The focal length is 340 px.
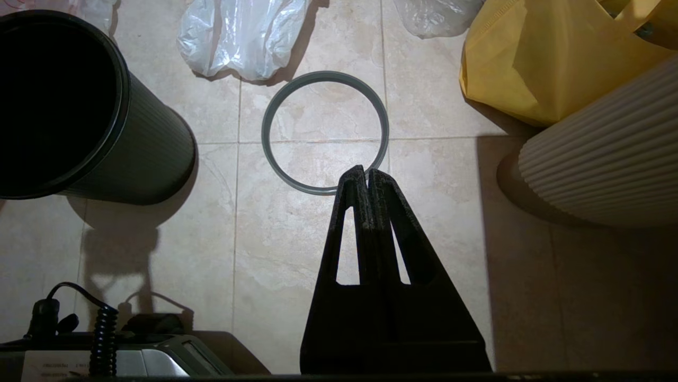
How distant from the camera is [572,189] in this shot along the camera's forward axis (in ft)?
1.597

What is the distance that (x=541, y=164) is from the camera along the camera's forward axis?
0.520 m

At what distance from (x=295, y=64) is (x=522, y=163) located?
48.4cm

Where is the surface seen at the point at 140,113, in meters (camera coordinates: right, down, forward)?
(-0.287, -0.111, 0.484)

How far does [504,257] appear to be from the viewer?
0.647m

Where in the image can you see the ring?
(264, 133)

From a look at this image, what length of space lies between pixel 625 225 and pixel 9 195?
839 millimetres

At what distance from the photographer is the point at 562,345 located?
2.022 ft

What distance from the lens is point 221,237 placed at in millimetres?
667

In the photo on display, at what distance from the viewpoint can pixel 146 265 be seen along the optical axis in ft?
2.164

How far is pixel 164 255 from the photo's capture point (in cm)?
66.3

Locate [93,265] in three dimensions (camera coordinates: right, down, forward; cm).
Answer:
(-48.5, 14.6, 66.1)

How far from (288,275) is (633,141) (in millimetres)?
552

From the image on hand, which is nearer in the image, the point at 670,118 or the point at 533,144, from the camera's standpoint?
the point at 670,118

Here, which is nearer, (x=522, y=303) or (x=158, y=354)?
(x=158, y=354)

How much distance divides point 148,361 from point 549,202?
24.46 inches

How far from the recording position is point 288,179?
0.682 meters
